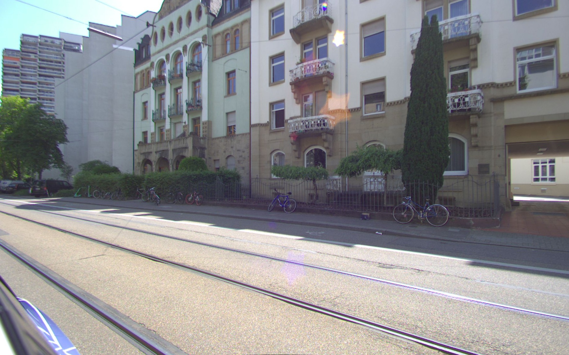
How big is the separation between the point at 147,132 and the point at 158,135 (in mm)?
2912

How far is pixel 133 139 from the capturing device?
3604cm

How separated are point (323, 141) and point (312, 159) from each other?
8.48 ft

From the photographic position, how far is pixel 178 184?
62.7 ft

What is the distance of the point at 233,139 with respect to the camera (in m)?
24.9

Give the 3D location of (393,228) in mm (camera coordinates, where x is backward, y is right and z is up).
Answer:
(-9439, 3619, -1609)

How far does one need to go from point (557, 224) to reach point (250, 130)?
18.6m

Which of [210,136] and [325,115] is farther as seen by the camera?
[210,136]

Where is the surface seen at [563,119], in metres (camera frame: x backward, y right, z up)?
(-12.63, 12.12, 2.36)

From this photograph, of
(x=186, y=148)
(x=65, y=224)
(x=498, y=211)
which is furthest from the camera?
(x=186, y=148)

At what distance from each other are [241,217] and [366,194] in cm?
633

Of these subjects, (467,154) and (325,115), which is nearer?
(467,154)

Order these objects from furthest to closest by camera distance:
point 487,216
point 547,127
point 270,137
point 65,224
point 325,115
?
point 270,137, point 325,115, point 547,127, point 65,224, point 487,216

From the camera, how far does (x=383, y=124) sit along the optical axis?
17.1m

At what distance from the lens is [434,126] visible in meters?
10.4

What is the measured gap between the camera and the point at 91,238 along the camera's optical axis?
25.9 ft

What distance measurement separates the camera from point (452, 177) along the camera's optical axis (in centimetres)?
1445

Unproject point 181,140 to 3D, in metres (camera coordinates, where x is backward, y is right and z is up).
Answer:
(-26.14, -8.75, 3.11)

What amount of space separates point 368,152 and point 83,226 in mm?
10935

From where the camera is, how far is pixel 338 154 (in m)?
18.4

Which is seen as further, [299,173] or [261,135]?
[261,135]

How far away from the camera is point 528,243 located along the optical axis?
7.39 meters

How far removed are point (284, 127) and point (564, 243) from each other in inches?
835
